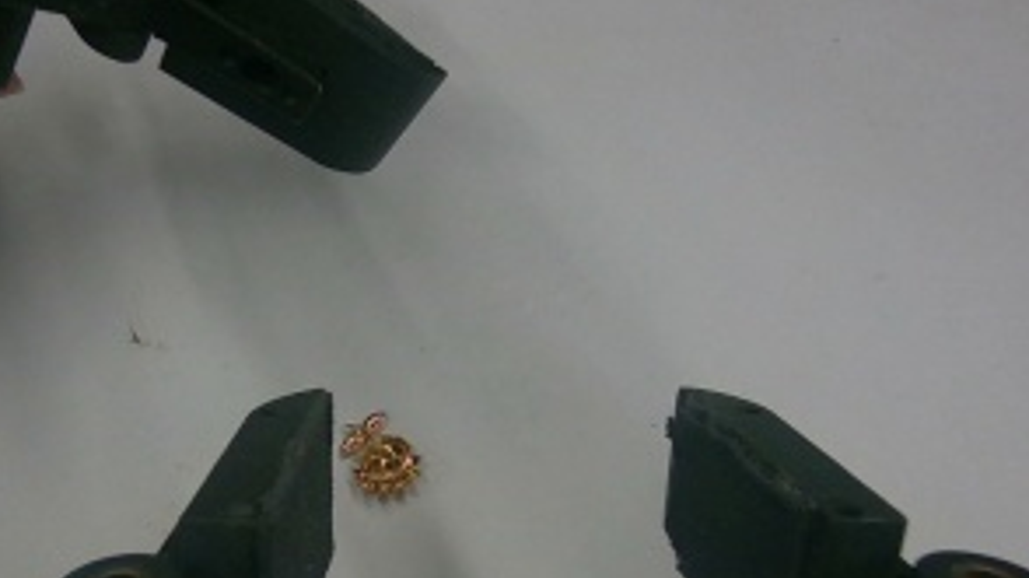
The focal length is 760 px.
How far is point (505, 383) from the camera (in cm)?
18.0
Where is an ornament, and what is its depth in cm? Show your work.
Location: (383, 460)
Opposite edges: (352, 472), (409, 444)
Size in pixels = √((409 − 352)² + (472 − 444)²) = 64 px
Physical size ≈ 1.4 cm
Depth = focal length × physical size ÷ size in pixels = 760 × 1.4 ÷ 64 = 16.6 cm
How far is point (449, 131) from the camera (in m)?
0.23
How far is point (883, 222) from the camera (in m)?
0.21
